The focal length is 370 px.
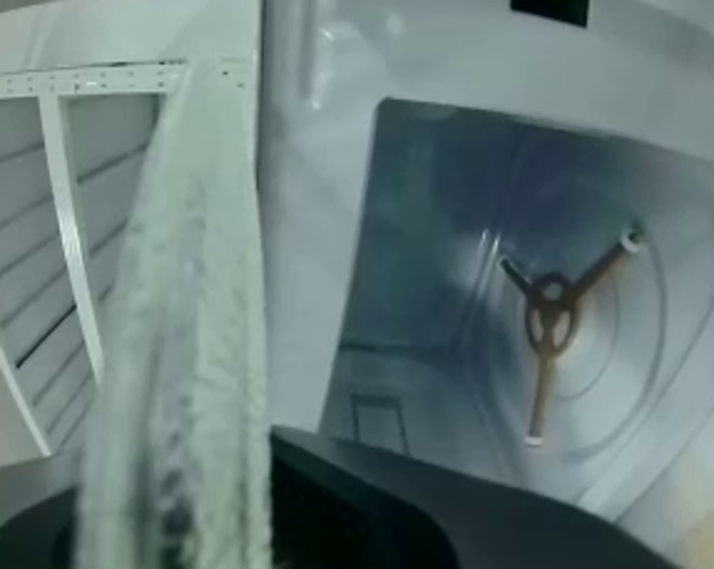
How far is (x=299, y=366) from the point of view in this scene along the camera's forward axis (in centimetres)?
13.0

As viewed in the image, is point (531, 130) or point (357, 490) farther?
point (531, 130)

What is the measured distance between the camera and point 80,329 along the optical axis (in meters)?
1.348

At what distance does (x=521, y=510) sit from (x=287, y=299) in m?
0.081

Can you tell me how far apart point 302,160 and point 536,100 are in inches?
2.56

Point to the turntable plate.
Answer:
[175,431]

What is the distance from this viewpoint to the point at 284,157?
94 mm

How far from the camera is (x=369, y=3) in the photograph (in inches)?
3.07

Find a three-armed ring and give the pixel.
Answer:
(556, 319)

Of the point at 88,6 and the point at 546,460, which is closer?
the point at 546,460

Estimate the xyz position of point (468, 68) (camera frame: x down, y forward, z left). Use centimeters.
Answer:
(-5.3, 8.9, -3.1)

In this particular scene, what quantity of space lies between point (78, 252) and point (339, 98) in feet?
2.812

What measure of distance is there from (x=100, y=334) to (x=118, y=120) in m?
0.592

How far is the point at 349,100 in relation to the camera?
0.293 feet

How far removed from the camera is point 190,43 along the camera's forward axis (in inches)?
32.30

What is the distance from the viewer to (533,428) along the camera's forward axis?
29.0 centimetres

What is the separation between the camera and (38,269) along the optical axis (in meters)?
1.012

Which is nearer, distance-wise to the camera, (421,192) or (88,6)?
(421,192)

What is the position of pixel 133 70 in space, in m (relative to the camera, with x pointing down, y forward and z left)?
(-0.370, 0.497, 0.365)
